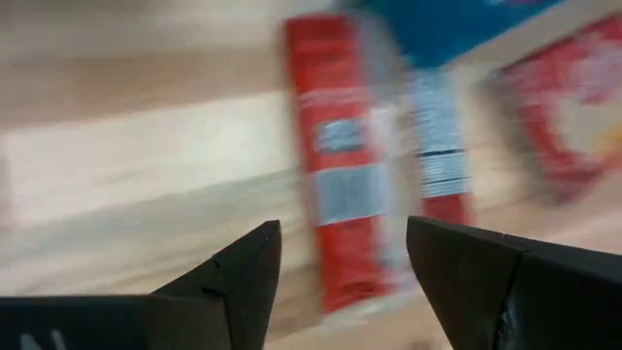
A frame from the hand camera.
How long would a straight line from the surface at (194, 263) to the surface at (134, 134) be? Round it.
=> 7 cm
How long would a straight line from the surface at (237, 133) to the surface at (288, 294) be? Round it.
=> 9 cm
How long would a straight line from the surface at (272, 154) to the surface at (137, 274) be? Round it.
=> 9 cm
At what distance from the camera does the surface at (391, 181) appear? Round it.
=> 18 cm
Report the depth value at the surface at (194, 263). Round it.
=> 15 cm
What's the distance to the surface at (272, 154) from the camera position? Round it.
=> 17 cm
